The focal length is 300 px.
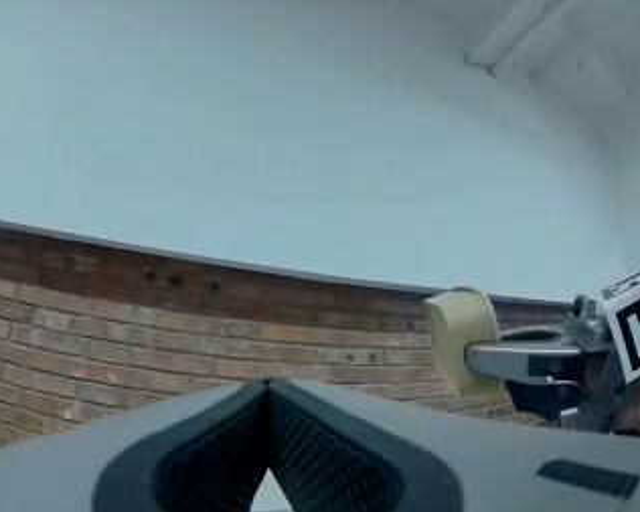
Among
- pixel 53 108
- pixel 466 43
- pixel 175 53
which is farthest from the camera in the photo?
pixel 466 43

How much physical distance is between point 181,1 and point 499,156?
5.292 ft

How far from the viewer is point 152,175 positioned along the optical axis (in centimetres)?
73.1

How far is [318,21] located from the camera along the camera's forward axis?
45.99 inches

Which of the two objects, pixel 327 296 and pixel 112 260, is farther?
pixel 327 296

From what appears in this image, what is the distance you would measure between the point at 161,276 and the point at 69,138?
49.2 cm

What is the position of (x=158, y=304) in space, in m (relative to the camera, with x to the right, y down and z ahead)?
(-0.452, 0.145, 0.785)

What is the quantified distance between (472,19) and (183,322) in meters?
2.357

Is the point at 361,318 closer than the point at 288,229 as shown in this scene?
No

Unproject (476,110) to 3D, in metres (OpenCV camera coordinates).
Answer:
(0.843, -0.739, 1.464)

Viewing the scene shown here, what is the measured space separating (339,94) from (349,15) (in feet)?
1.985

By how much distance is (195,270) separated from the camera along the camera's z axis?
2.793 feet

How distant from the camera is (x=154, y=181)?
73.0 centimetres

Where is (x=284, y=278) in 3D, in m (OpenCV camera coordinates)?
(-0.110, 0.071, 0.961)

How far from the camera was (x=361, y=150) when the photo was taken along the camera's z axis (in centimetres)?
104.8

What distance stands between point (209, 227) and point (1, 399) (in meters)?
0.789

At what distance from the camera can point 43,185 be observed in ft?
1.947

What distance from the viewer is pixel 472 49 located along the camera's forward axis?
1.546 m

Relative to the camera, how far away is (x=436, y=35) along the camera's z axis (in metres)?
1.553

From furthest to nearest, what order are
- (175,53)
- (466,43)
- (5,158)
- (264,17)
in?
(466,43) > (264,17) > (175,53) > (5,158)

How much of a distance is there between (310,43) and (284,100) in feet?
1.226

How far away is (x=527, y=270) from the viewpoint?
129.8 centimetres

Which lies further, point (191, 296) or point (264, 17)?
point (264, 17)
